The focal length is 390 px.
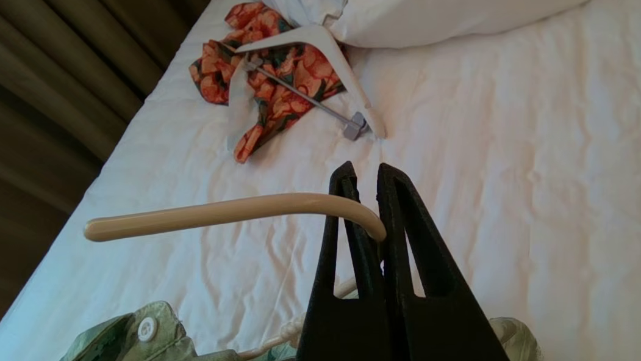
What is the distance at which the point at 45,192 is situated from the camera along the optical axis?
1.536 m

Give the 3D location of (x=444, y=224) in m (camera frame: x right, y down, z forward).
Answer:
(0.173, 0.062, 0.537)

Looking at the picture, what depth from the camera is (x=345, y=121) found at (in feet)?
2.385

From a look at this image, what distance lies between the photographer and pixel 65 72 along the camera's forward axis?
1459 mm

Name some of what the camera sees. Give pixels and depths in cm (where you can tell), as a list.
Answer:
- bed [559, 214]: 48.3 cm
- white hanger [325, 47]
- orange floral garment [276, 89]: 80.9 cm

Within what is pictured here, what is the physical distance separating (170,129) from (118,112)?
2.763 feet

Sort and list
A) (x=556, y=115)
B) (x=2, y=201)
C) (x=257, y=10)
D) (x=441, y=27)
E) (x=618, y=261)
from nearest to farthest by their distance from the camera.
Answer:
(x=618, y=261)
(x=556, y=115)
(x=441, y=27)
(x=257, y=10)
(x=2, y=201)

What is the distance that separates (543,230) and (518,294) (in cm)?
9.0

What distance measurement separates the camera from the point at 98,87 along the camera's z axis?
152.3 centimetres

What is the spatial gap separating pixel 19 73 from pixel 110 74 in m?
0.294

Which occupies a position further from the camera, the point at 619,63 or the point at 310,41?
the point at 310,41

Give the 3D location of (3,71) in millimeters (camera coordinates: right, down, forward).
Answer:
(-991, -342, 1296)

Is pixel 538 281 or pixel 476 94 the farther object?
pixel 476 94

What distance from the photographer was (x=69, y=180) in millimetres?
1596

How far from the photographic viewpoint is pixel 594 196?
18.82 inches

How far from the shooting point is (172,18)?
1714mm

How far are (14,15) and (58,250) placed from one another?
3.180 ft

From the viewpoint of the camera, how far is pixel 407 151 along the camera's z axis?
2.076 ft
